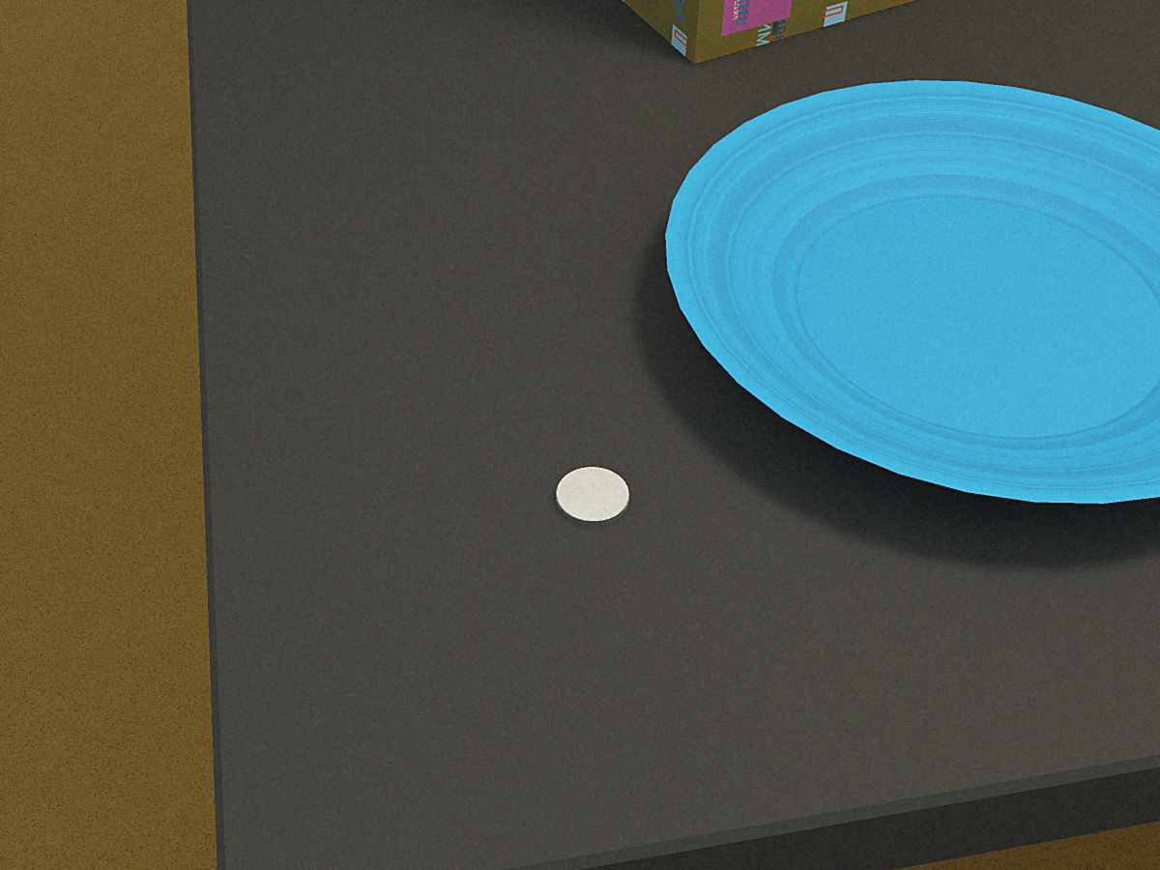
Question: What is the distance between the camera and the coin @ (593, 496)?
Answer: 38 centimetres

Question: What is the distance between the camera and the plate @ (940, 282)?
Answer: 44 centimetres

Question: What is the distance between the camera and point (701, 32)?
Answer: 52 centimetres

